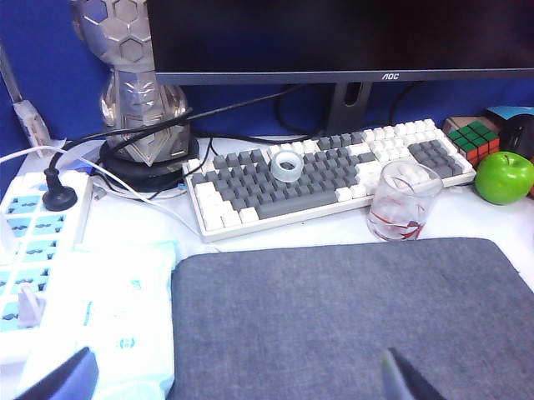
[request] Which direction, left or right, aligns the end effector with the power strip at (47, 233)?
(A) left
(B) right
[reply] (A) left
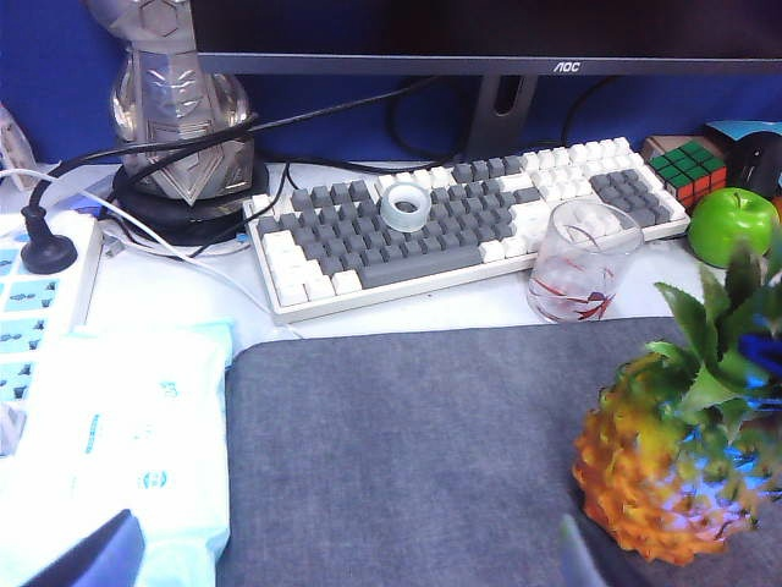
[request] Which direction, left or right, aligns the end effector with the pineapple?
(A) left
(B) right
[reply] (B) right
